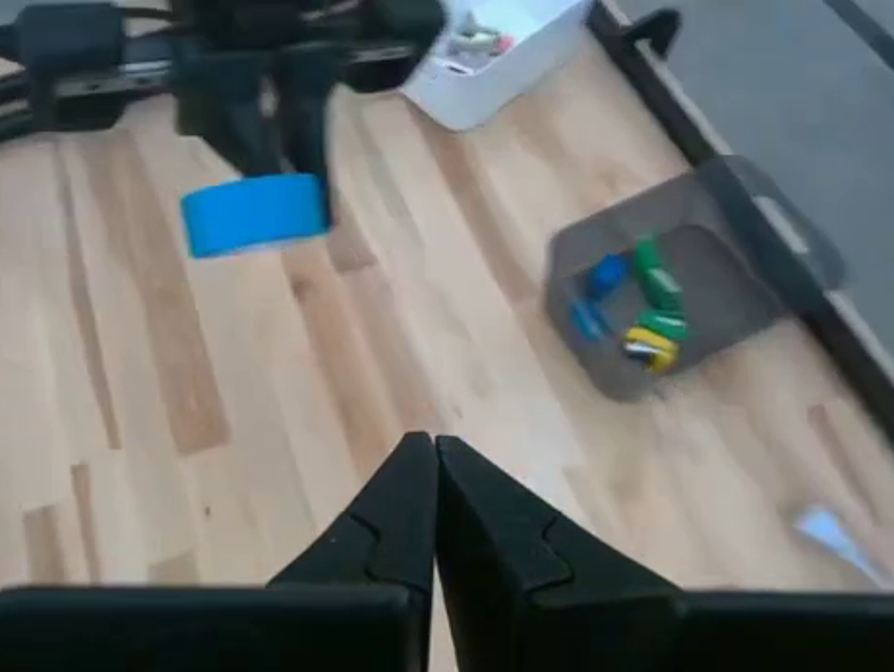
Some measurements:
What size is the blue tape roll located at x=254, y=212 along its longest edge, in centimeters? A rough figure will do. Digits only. 6
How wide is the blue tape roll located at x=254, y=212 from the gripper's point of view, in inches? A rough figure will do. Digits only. 1
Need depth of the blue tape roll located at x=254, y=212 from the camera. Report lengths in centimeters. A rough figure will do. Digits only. 25
